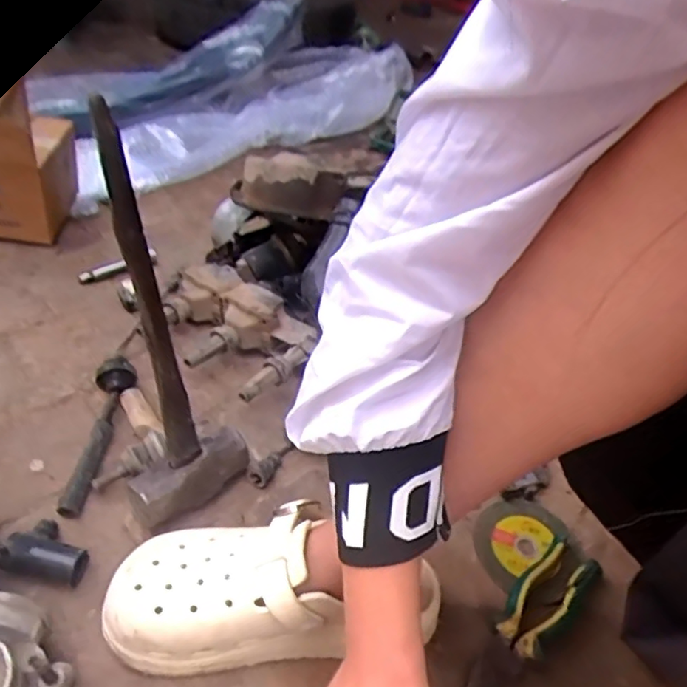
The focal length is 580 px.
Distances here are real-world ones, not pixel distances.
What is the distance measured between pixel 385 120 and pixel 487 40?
116.1cm

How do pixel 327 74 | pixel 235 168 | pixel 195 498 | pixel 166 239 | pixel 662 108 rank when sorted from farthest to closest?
1. pixel 327 74
2. pixel 235 168
3. pixel 166 239
4. pixel 195 498
5. pixel 662 108

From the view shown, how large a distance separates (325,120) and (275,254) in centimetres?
57.4

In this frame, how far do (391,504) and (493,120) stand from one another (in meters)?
0.190

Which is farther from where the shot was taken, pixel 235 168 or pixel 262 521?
pixel 235 168

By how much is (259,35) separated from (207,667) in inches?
46.53

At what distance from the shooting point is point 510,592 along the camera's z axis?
0.511 meters

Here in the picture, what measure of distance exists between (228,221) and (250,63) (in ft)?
2.264

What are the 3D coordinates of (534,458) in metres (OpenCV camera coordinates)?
(0.108, 0.065, 0.327)

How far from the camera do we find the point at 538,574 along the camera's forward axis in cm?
52.2

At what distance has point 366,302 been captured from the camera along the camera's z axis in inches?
11.80

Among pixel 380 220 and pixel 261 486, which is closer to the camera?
pixel 380 220

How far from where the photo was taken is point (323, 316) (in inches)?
12.69

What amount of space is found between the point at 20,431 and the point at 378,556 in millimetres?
427

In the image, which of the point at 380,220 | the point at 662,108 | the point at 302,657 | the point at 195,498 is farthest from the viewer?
the point at 195,498

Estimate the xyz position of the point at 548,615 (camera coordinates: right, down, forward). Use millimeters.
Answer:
(179, 238, 505)

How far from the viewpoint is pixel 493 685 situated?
1.462 feet

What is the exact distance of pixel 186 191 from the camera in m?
1.008

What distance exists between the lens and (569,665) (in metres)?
0.474

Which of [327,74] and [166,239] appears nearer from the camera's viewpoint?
[166,239]

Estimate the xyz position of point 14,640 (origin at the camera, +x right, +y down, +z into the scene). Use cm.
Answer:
(-22.0, 19.9, 38.9)

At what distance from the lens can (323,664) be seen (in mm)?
445

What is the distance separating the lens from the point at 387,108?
1336 mm
